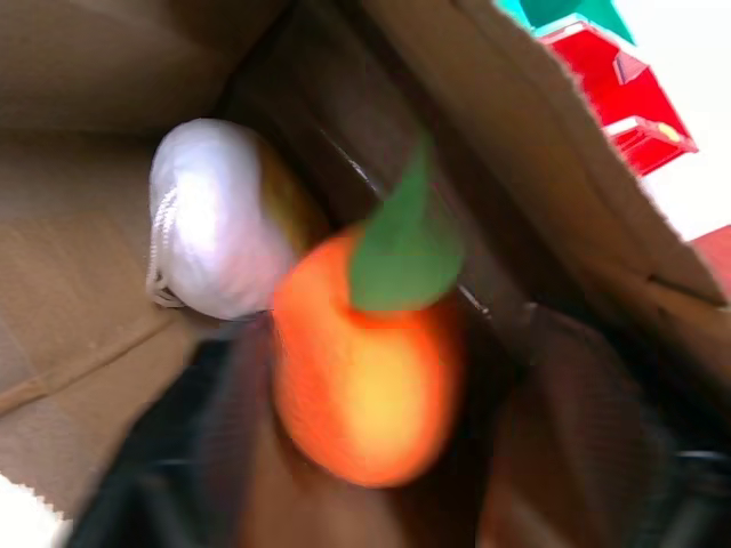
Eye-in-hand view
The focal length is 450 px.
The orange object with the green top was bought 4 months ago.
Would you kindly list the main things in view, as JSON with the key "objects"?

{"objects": ["orange rounded object with a green top", "white rounded object with a string", "cardboard box", "red open container", "green object", "dark gripper jaws"]}

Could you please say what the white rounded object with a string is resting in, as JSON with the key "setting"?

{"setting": "a cardboard box"}

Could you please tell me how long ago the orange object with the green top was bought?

4 months ago

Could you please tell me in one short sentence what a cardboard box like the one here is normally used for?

It is normally used for storing or transporting things.

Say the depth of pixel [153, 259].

12.4cm

